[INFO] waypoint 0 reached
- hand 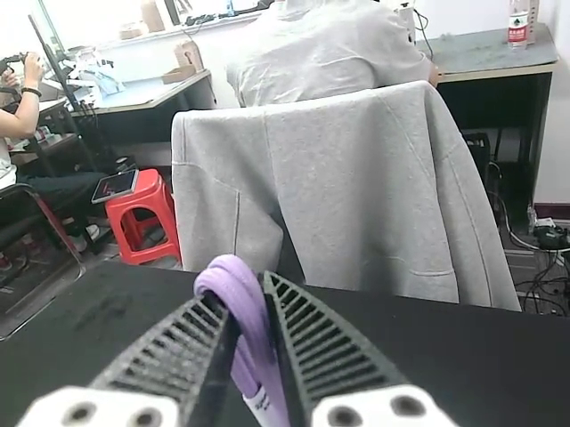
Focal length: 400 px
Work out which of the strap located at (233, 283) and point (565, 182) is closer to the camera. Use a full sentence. Between the strap located at (233, 283) and point (565, 182), the lens is nearest to the strap located at (233, 283).
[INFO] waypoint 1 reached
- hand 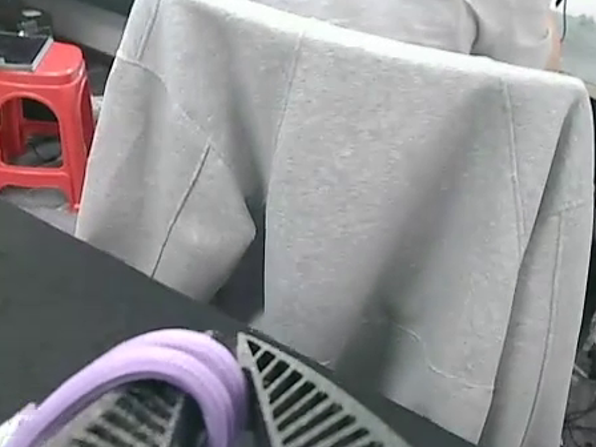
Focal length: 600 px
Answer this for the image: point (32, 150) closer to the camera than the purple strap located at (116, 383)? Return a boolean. false
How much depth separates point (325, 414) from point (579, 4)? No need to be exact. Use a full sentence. With point (325, 414) set to zero depth, point (579, 4) sits at 161 cm.
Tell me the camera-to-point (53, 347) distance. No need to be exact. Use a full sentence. Relative to the camera, point (53, 347) sits at a depth of 51 cm.
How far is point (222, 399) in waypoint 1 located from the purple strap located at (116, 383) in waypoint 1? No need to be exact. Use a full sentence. The straight-line distance between point (222, 399) in waypoint 1 and the purple strap located at (116, 383) in waypoint 1 is 2 cm.
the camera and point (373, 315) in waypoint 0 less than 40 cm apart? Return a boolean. false
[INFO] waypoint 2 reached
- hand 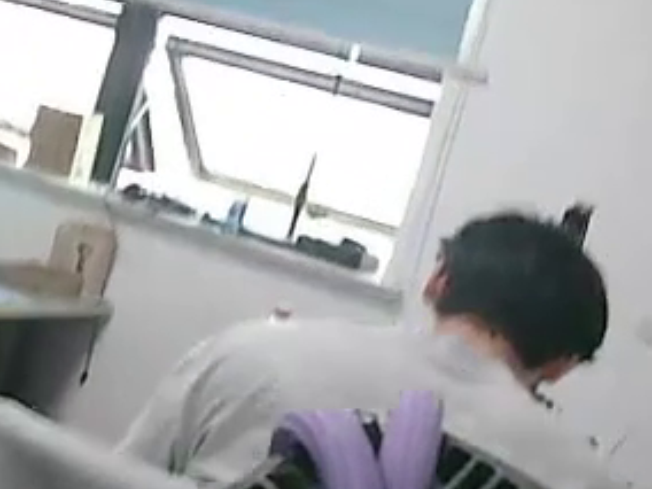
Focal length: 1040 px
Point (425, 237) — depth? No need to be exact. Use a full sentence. The distance from the camera to point (425, 237) is 231 cm.
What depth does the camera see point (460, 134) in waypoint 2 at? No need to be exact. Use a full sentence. Point (460, 134) in waypoint 2 appears at a camera distance of 228 cm.
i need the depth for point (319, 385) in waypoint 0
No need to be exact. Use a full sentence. Point (319, 385) in waypoint 0 lies at roughly 9 cm from the camera.
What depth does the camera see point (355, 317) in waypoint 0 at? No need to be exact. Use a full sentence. The camera is separated from point (355, 317) in waypoint 0 by 55 cm.
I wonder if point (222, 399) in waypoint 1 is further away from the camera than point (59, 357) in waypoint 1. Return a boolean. false
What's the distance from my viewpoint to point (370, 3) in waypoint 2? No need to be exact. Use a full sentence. Looking through the camera, point (370, 3) in waypoint 2 is about 241 cm away.
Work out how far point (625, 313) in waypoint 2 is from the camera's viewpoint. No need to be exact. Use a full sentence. Relative to the camera, point (625, 313) in waypoint 2 sits at a depth of 210 cm.
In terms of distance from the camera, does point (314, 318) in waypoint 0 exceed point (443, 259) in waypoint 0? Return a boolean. false
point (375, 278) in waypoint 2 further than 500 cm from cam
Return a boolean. false
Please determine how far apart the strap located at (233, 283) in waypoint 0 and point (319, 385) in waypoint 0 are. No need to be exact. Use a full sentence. From the strap located at (233, 283) in waypoint 0 to point (319, 385) in waypoint 0 it is 4 cm.
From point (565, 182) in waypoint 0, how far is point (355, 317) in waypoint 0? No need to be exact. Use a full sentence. The 3D distance between point (565, 182) in waypoint 0 and point (355, 317) in waypoint 0 comes to 143 cm.
